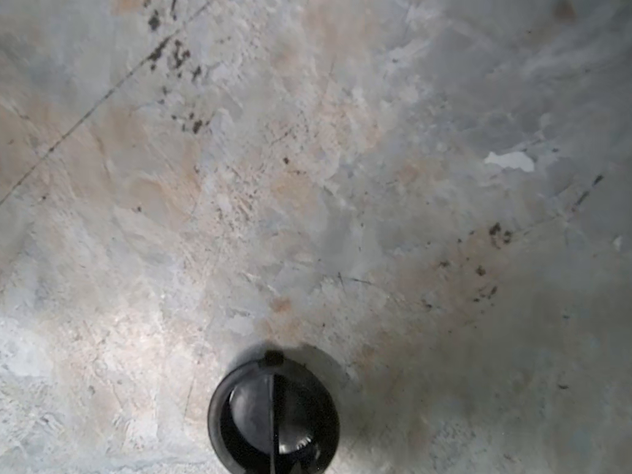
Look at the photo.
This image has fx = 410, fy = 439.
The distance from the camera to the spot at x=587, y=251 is eleven centimetres.
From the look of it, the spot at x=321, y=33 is eleven centimetres from the camera.
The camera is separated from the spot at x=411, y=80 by eleven centimetres.
